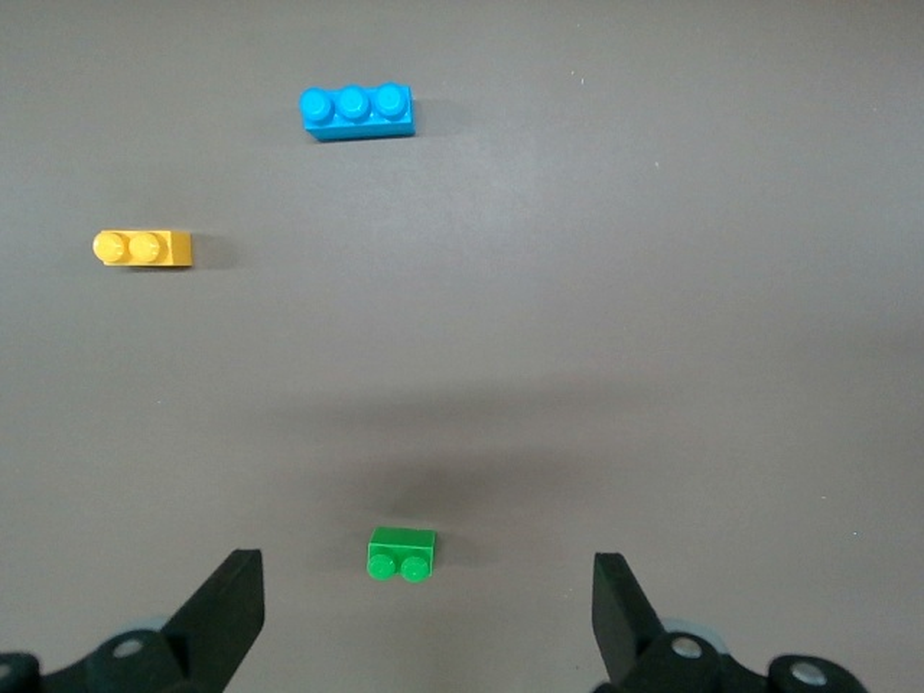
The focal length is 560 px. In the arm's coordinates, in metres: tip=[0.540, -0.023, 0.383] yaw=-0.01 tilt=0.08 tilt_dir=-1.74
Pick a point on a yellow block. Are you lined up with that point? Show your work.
Yellow block: at (146, 250)
Where the gripper would land: (460, 351)
Gap right in the image ~ -0.272 m
Gap up in the image ~ 0.103 m
Image right, in the arm's axes = (cos(yaw), sin(yaw)) = (cos(-0.01), sin(-0.01)) = (1.000, -0.010)
Image up, in the arm's axes = (-sin(yaw), cos(yaw)) = (0.010, 1.000)
Move = gap right * image right + gap up * image up = -0.272 * (1.000, -0.010) + 0.103 * (0.010, 1.000) = (-0.271, 0.106) m
Goal = tip + move = (0.540, -0.023) + (-0.271, 0.106) = (0.269, 0.083) m
Distance to move = sqrt((-0.271)**2 + 0.106**2) = 0.291 m
Lined up (within 0.02 m)? 0.291 >= 0.02, so no
